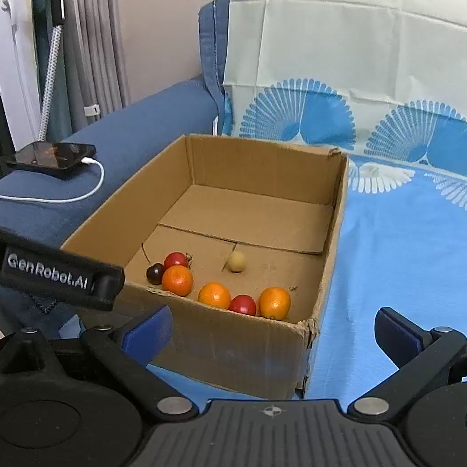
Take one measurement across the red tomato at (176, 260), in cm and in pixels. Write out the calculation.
Physical size ≈ 3.6 cm
Edges: (164, 261), (191, 259)
Size in pixels = √((191 − 164)² + (261 − 259)²) = 27 px
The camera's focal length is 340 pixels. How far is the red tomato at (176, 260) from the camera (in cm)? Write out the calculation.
Distance = focal length × physical size / size in pixels = 340 × 3.6 / 27 = 45.3 cm
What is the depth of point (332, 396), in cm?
32.1
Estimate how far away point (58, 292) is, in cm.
12.2
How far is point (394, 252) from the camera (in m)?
0.506
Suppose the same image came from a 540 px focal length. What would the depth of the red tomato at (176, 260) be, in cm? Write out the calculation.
Distance = focal length × physical size / size in pixels = 540 × 3.6 / 27 = 72.0 cm
